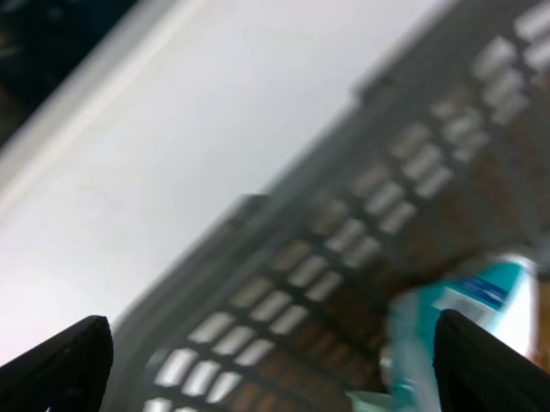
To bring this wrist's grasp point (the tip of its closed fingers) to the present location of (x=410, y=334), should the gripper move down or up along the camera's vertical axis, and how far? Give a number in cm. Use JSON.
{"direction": "down", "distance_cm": 4.4}

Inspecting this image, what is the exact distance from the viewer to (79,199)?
0.313 meters

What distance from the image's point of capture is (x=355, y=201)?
0.247m

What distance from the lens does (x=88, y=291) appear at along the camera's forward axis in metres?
0.350

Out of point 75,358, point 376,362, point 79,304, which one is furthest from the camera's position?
point 79,304

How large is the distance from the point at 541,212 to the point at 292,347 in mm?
233

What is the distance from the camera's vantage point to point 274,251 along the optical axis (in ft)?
0.780

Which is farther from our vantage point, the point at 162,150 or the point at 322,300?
the point at 162,150

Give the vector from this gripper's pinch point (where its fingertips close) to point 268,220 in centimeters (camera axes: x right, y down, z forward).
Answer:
(0.2, -2.5, 13.2)

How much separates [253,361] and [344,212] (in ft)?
0.421

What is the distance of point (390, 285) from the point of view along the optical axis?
0.974 feet

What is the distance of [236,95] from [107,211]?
6.12 inches

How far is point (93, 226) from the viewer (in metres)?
0.326

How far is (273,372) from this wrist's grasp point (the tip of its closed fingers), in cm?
21.3

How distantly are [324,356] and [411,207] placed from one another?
138 mm

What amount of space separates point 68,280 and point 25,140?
5.21 inches

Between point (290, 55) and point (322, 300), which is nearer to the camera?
point (322, 300)

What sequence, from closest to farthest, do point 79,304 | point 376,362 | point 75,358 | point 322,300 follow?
point 75,358 < point 322,300 < point 376,362 < point 79,304

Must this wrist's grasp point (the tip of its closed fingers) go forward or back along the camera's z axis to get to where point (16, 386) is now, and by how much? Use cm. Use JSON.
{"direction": "back", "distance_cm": 3.3}

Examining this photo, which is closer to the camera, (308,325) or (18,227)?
(308,325)

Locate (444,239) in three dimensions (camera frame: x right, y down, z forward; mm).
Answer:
(131, 26, 296)

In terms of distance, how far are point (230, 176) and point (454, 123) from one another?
7.67 inches

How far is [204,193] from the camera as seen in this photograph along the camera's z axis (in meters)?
0.354

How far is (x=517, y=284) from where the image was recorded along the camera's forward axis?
221 millimetres

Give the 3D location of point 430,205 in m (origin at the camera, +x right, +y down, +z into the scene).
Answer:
(0.112, 0.000, 0.274)

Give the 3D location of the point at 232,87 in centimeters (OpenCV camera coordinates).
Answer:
(-3.8, -10.5, 32.8)

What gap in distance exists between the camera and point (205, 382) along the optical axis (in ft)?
0.839
